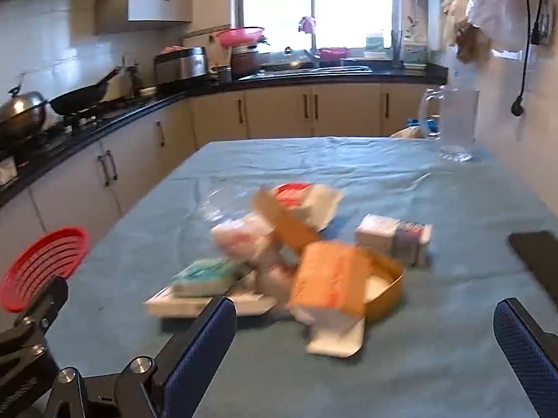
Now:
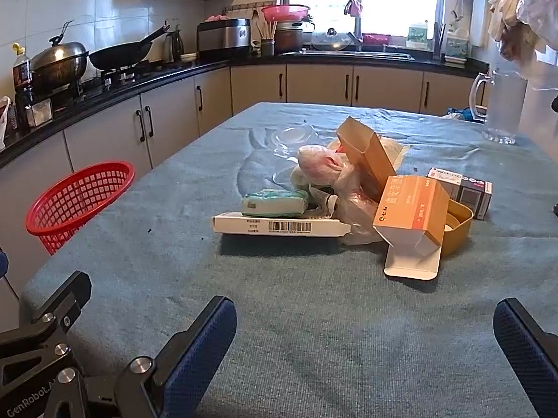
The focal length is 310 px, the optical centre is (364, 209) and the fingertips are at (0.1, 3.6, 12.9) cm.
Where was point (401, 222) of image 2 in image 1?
[317, 298]
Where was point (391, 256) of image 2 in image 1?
[314, 329]
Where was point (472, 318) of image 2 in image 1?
[396, 391]
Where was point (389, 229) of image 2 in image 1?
[306, 307]
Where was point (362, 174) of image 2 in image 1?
[279, 247]
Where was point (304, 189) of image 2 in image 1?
[230, 260]
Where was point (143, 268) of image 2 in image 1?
[96, 350]
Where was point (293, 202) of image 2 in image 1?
[215, 283]
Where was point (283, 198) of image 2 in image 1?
[204, 279]
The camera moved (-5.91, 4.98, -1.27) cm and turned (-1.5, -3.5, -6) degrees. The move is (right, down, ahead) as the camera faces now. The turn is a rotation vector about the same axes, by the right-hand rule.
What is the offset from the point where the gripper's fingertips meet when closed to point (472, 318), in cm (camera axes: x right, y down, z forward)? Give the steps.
Match in image 1: (396, 391)
Lens distortion: too large to triangulate
Depth ≈ 21.1 cm
Right of the camera ≈ 8.0 cm
Down from the camera ≈ 8.1 cm
From the fingertips = (right, down, depth) − fingertips = (8.0, 8.1, 21.1) − (0.1, 3.6, 12.9) = (7.9, 4.5, 8.2) cm
Would the fingertips close on that exact spot? no
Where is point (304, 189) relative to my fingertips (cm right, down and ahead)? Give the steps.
Match in image 1: (230, 260)
Lens distortion: too large to triangulate
Depth ≈ 29.4 cm
Right of the camera ≈ -5.8 cm
Down from the camera ≈ -2.0 cm
From the fingertips = (right, down, depth) − fingertips = (-5.8, -2.0, 29.4) − (0.1, 3.6, 12.9) = (-5.9, -5.6, 16.5) cm
Would the fingertips close on that exact spot? no
